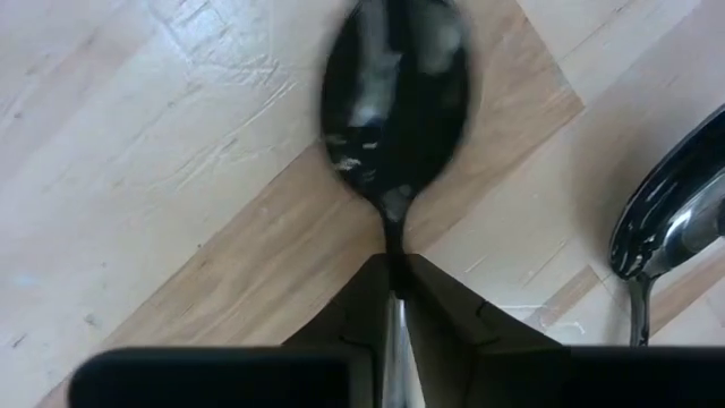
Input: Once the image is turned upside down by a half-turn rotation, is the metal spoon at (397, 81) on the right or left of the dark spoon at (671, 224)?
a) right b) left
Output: a
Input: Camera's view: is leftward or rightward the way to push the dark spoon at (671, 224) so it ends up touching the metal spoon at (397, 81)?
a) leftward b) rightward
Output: a
